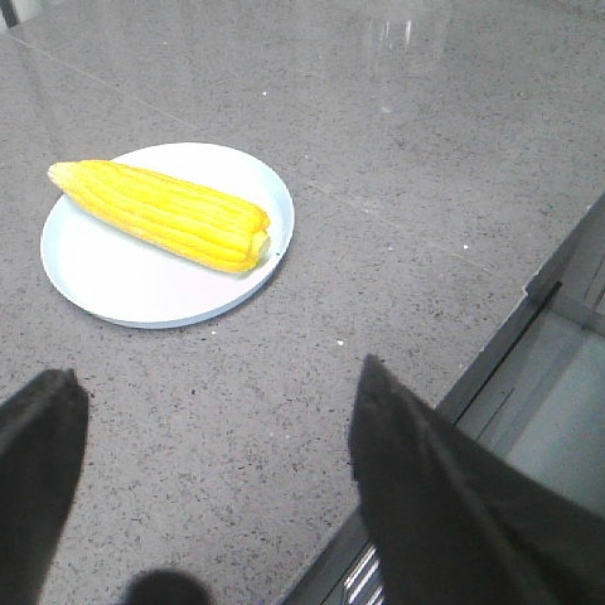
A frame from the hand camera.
Q1. If you pull the plate at pixel (124,280) toward the centre of the photo, on which side of it are you, left or right?
A1. right

Q2. If you covered the half of the photo that does show the part of the plate at pixel (124,280), which half would stay visible, left or right?
A2. right

